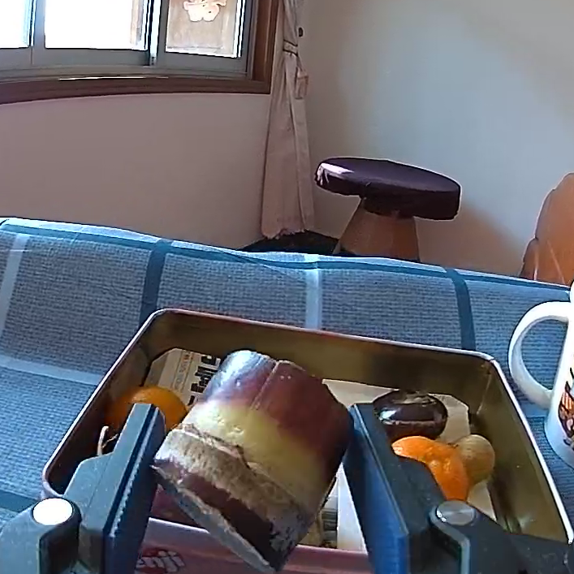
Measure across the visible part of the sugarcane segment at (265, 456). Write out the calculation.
Physical size ≈ 3.4 cm
Endpoints: (194, 403), (325, 501)
Size in pixels = √((325 − 194)² + (501 − 403)²) = 164 px
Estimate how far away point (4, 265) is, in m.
0.328
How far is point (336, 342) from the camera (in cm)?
27.9
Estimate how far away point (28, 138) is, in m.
1.299
